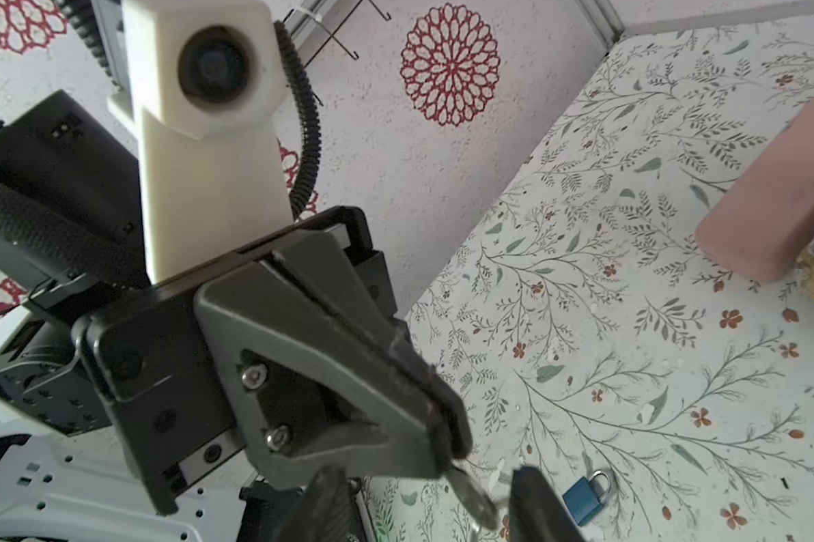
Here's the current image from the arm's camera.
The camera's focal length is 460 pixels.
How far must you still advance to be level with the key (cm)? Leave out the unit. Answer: 0.7
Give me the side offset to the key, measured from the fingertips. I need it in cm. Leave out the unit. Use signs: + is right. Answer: +0.9
